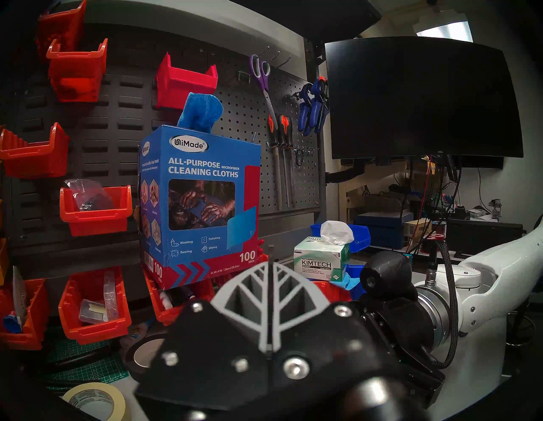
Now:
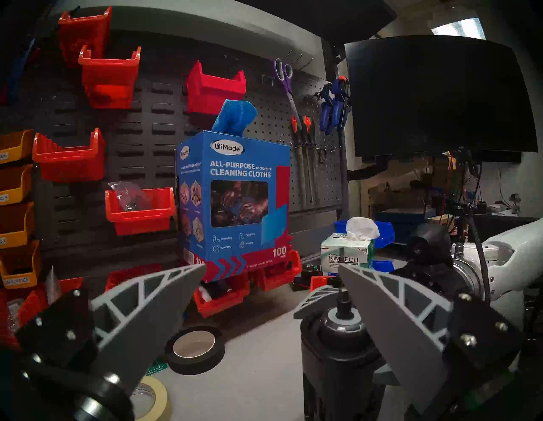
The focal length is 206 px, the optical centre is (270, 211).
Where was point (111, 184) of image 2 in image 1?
[68, 182]
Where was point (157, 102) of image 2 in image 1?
[125, 95]
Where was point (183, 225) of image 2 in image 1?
[143, 227]
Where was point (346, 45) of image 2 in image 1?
[327, 44]
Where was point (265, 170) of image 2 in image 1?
[232, 169]
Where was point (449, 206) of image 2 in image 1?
[427, 210]
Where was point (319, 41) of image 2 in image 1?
[301, 41]
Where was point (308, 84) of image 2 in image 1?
[288, 83]
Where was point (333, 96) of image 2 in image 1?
[312, 96]
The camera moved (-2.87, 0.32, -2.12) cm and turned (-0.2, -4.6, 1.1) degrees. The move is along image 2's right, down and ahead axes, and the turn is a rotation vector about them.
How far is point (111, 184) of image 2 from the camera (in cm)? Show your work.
Same point in image 1: (68, 182)
Lens distortion: too large to triangulate
Estimated depth ≈ 30.8 cm
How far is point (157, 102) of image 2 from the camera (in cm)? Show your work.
Same point in image 1: (125, 95)
Lens distortion: too large to triangulate
Estimated depth ≈ 44.5 cm
